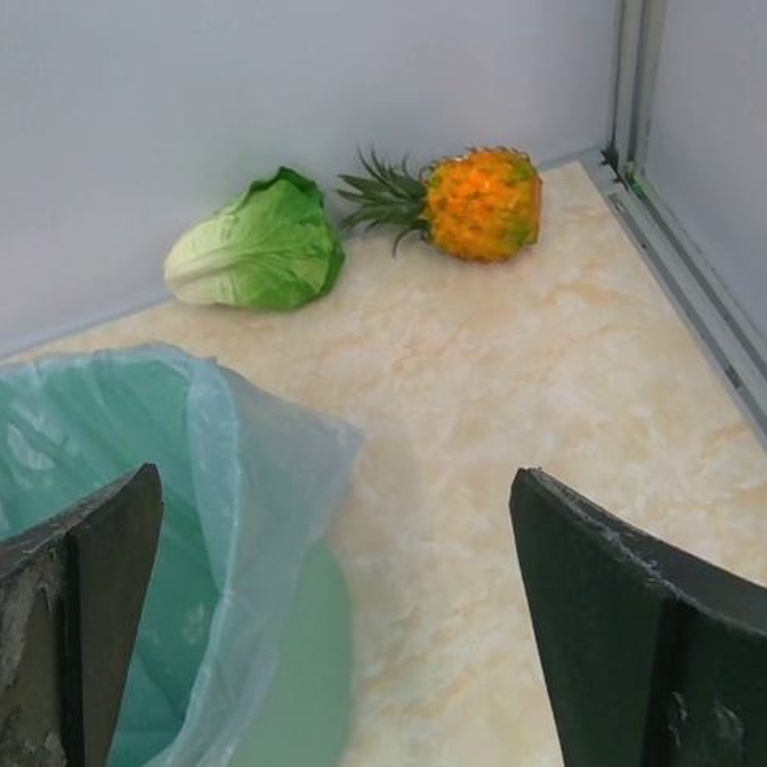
Q: Is the teal bag-lined bin seen at (40, 427) left or right of the robot hand?
A: left
